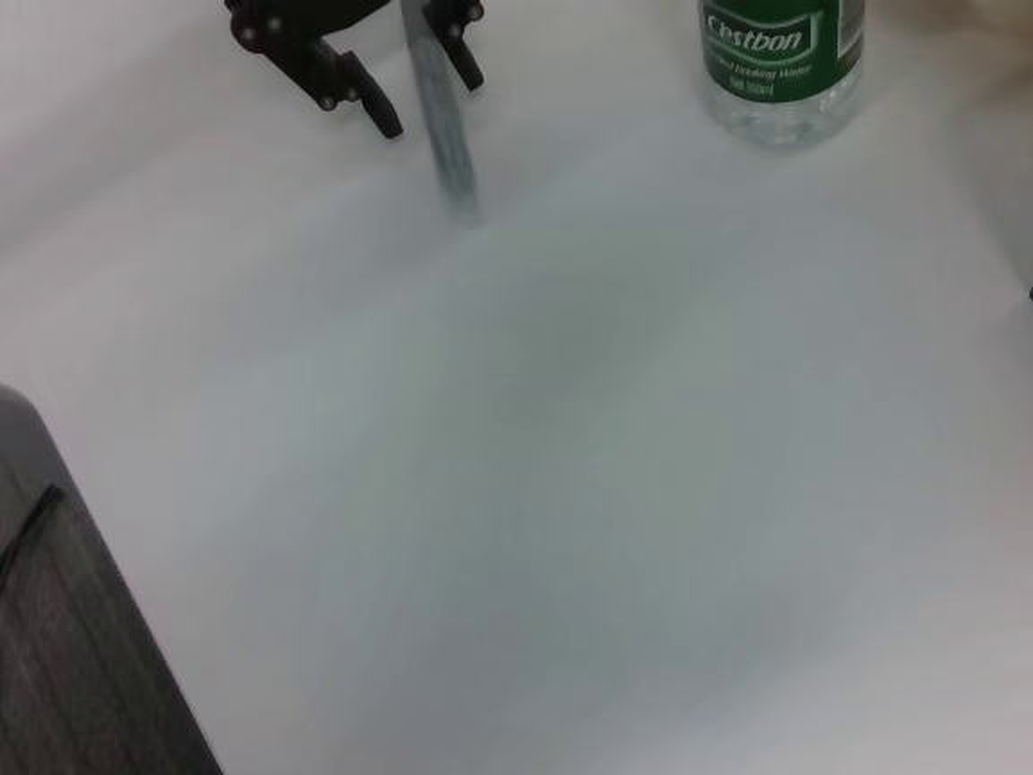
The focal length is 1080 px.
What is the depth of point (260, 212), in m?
0.46
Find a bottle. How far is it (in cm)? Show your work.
Location: (782, 58)
Edges: (709, 73), (859, 73)
Apparent span = 859 - 709 = 150 px
Real span: about 5.5 cm
Distance from the camera = focal length * real span / apparent span = 1080 * 5.5 / 150 = 39.6 cm
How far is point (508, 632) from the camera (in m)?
0.36
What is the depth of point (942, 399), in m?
0.37
